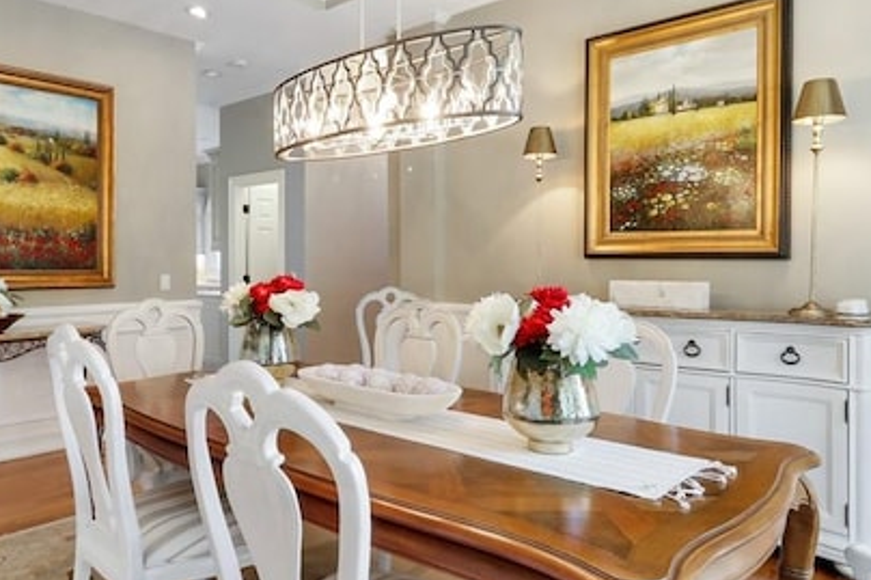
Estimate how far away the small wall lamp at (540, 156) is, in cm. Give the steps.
Endpoints: (546, 125), (537, 182)
Actual span ≈ 32.3 cm
Span in pixels = √((546 − 537)² + (182 − 125)²) = 58 px
Focal length ≈ 650 px
Depth = focal length × actual span ÷ span in pixels = 650 × 32.3 ÷ 58 = 362.0 cm
